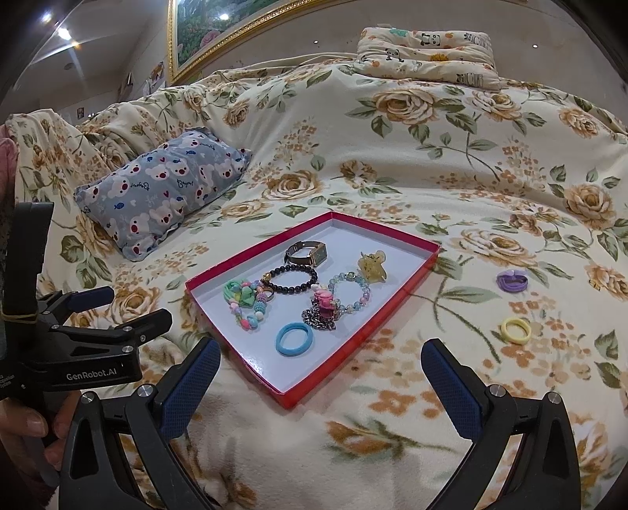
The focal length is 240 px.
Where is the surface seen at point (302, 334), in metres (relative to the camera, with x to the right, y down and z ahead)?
(-0.016, 0.067, 0.237)

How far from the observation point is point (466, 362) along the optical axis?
174mm

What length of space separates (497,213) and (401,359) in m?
0.428

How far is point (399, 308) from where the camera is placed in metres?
0.254

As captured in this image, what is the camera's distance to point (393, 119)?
20.69 inches

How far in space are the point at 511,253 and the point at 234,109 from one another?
98.4 cm

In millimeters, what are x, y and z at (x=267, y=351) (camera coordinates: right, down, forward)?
(-49, 80, 221)

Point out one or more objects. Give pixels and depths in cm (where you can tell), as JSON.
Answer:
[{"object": "black bracelet", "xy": [294, 277]}, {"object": "blanket", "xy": [392, 450], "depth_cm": 11.5}, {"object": "watch", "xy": [306, 253]}, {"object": "red tray", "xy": [412, 277], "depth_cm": 25.9}]

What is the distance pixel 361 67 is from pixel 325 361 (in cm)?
77.6

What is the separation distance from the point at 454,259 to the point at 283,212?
16.03 inches

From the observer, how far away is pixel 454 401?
0.229 feet

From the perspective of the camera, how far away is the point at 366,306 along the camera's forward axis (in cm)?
26.5

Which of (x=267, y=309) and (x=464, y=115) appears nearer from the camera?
(x=267, y=309)

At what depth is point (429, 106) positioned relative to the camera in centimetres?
47.7

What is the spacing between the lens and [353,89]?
0.533m

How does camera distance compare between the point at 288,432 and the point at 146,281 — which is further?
the point at 146,281

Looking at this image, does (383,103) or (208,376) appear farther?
(383,103)

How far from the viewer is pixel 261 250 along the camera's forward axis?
1.168 feet
